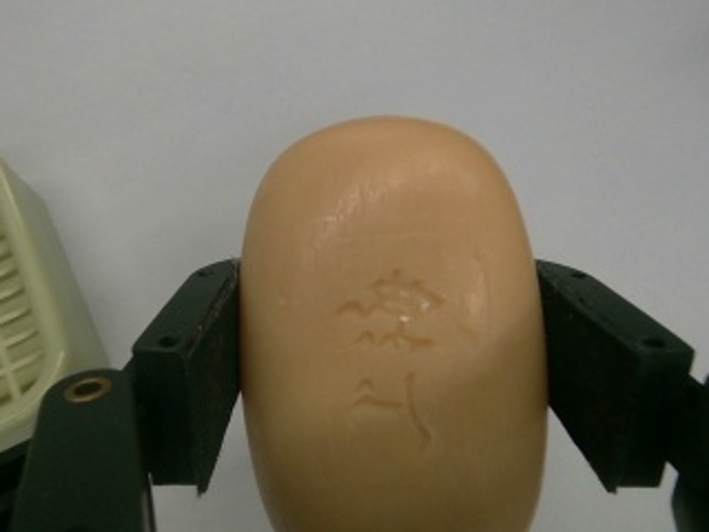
The scene depth at the surface at (72, 280) is 18.6 cm.
From the look of it, the surface at (543, 499) is 16.8 cm from the camera.
The surface at (98, 253) and the surface at (510, 38) differ in depth, and the closer of them is the surface at (98, 253).
In the real scene, the surface at (72, 280) and the surface at (382, 322) are separated by 16.1 cm, point to point.
Relative to the camera, the surface at (238, 302) sits at a depth of 8.8 cm.
